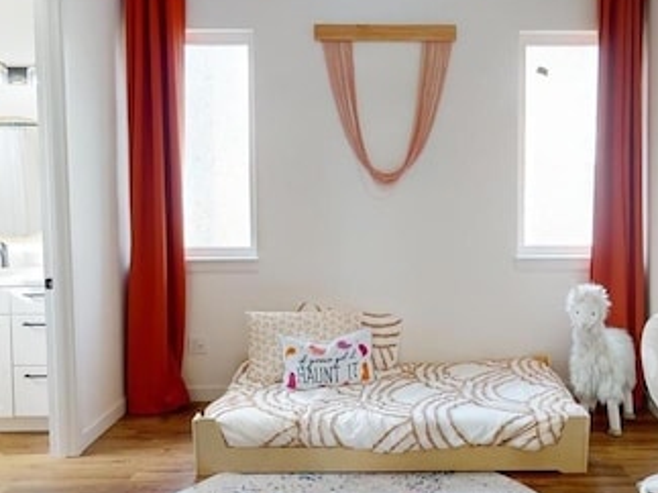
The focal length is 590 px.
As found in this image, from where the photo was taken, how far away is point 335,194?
367 centimetres

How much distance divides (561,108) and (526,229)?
30.9 inches

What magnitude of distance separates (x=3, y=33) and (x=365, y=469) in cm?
329

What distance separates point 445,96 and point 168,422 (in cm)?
249

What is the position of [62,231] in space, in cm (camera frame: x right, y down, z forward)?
(-127, -9, 314)

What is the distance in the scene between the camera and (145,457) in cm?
323

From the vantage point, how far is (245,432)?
2917 mm

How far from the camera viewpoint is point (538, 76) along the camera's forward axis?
11.4ft

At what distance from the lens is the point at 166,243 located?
144 inches

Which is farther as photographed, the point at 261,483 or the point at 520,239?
the point at 520,239

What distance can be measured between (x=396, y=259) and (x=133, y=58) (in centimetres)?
192

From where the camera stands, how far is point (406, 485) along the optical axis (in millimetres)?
2728

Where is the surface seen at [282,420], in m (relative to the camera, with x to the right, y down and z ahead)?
(-0.20, 0.81, 2.92)

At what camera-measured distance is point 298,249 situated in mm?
3740

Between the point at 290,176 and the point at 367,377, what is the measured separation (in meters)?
1.29

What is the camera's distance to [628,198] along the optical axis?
3277 millimetres

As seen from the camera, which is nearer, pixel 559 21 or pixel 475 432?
pixel 475 432

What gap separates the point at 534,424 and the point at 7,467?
256 cm

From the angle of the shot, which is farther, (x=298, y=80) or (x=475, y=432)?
(x=298, y=80)

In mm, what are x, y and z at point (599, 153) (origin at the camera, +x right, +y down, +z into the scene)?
(1607, -547, 3286)

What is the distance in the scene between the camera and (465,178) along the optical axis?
354 centimetres
